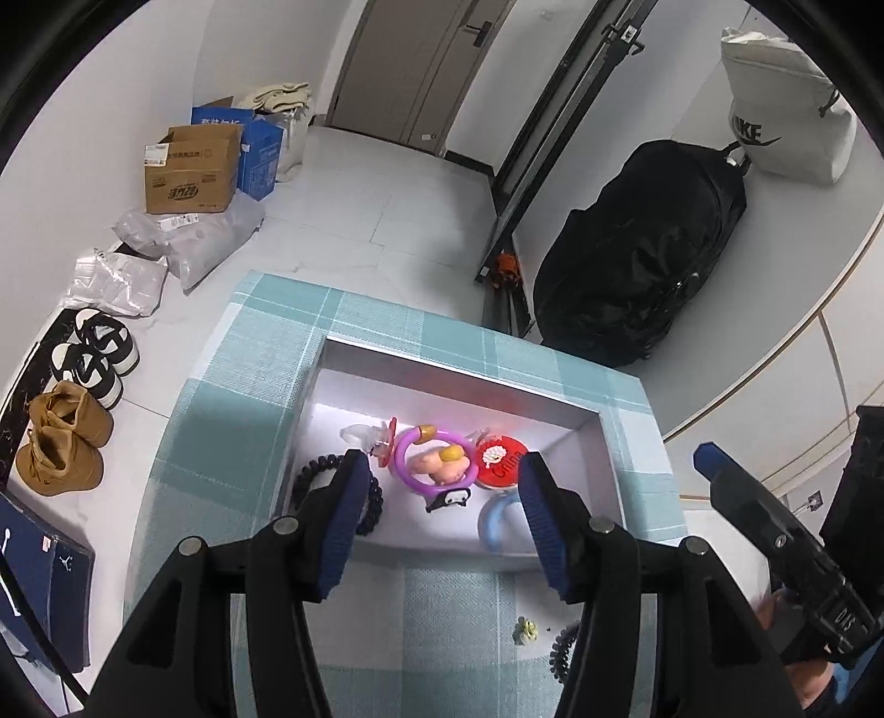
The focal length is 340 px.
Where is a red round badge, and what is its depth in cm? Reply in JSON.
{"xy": [499, 460], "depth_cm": 20.5}
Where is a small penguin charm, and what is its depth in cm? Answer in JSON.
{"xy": [450, 500], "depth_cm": 18.5}
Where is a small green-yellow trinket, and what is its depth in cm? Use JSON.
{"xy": [526, 629], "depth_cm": 15.8}
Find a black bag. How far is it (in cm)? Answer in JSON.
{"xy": [635, 255], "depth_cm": 40.0}
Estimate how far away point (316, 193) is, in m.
1.17
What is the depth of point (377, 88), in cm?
159.0
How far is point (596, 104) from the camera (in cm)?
81.3
